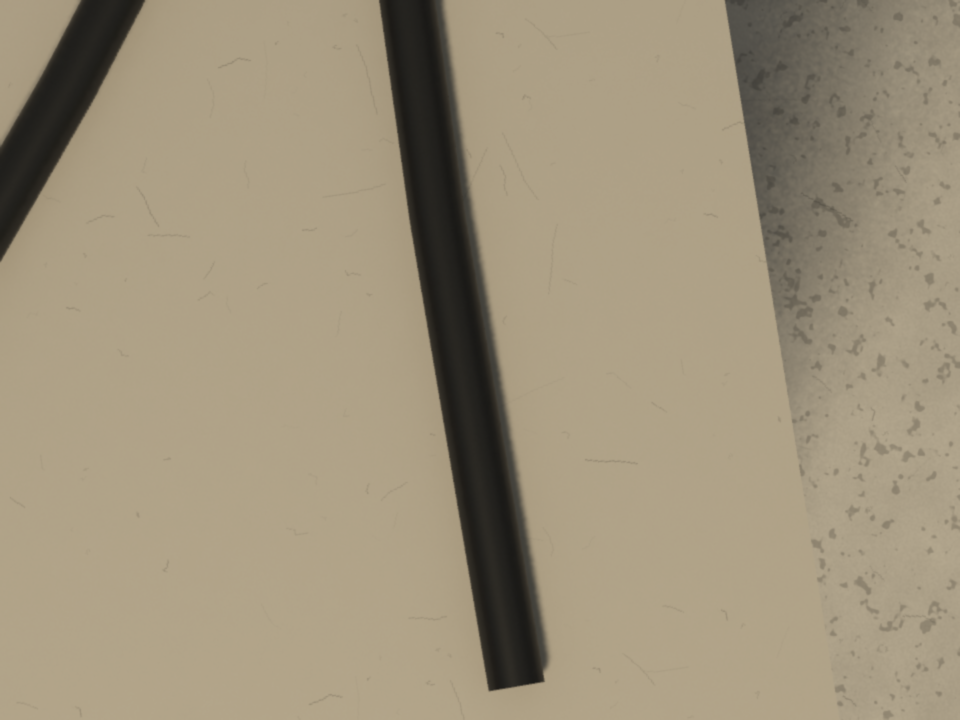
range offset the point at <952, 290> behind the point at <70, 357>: 564 mm
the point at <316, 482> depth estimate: 362 mm
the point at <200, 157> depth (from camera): 366 mm
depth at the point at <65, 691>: 359 mm
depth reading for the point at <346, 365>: 363 mm
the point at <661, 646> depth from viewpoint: 360 mm
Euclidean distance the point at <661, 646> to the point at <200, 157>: 76 mm
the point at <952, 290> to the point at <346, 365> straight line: 585 mm
